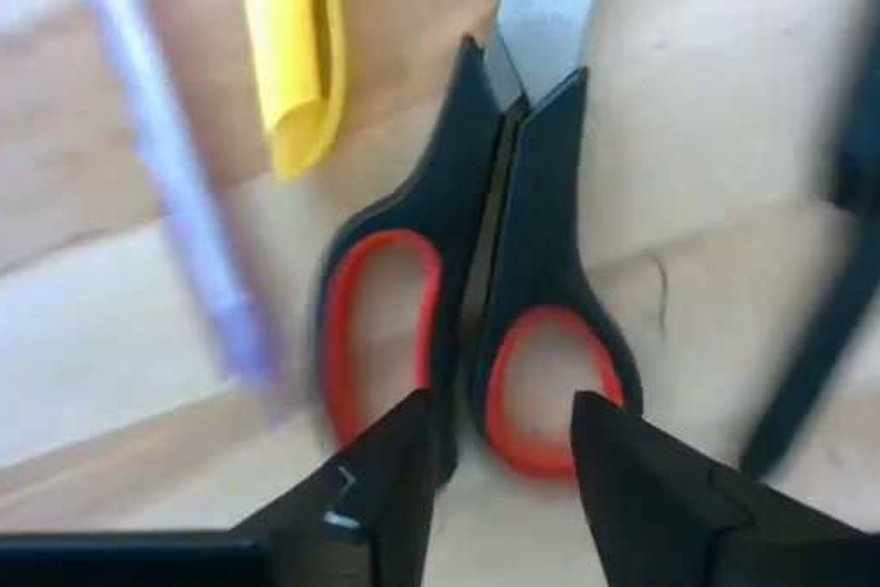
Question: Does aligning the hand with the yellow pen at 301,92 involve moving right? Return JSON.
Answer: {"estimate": false}

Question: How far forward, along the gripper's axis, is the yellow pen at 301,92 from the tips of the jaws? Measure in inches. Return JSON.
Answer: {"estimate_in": 0.9}

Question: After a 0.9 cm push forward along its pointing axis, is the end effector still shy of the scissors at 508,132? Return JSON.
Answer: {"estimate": true}

